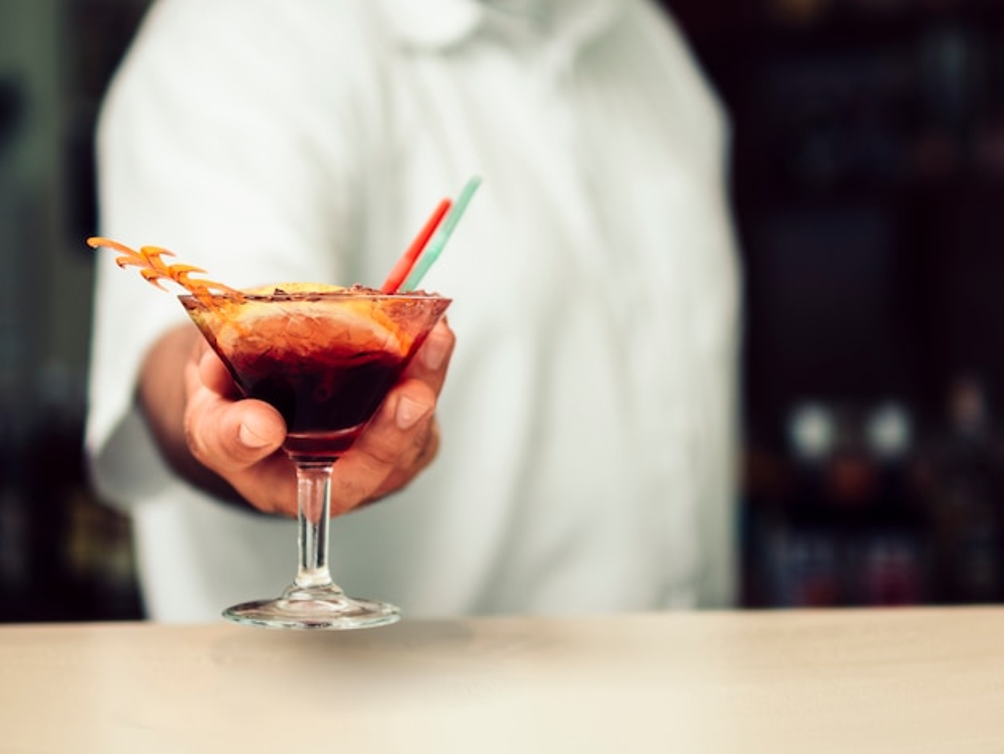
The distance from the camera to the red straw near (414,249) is 85.1 cm.
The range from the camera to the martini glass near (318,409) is 83.8 cm.
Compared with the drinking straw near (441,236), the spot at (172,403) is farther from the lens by 15.6 cm.
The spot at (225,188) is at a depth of 110.0 cm.
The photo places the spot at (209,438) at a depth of 81.7 cm.
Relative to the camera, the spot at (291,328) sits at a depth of 81.3 cm.
